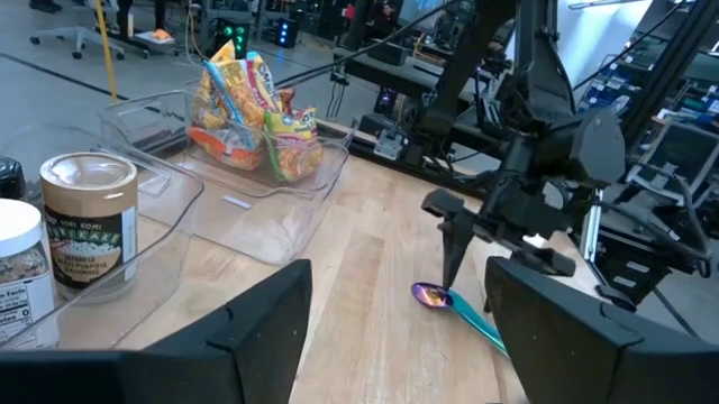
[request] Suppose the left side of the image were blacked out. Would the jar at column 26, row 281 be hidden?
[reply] yes
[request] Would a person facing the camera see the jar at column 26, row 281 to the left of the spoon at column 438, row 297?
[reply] no
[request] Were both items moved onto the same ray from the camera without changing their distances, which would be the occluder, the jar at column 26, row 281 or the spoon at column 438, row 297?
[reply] the jar
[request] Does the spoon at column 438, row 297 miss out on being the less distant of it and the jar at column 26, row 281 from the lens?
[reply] yes
